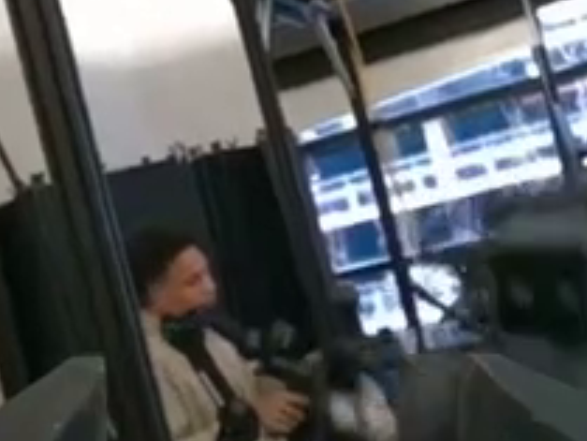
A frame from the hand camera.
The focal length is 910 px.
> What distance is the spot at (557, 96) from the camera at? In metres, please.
5.34
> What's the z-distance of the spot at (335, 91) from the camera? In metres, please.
5.69
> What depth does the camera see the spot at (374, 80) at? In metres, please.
5.75
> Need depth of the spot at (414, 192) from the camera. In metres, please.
5.44
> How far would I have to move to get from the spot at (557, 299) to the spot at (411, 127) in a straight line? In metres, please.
5.18
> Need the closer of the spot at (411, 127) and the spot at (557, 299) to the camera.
spot at (557, 299)
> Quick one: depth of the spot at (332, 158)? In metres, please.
5.26
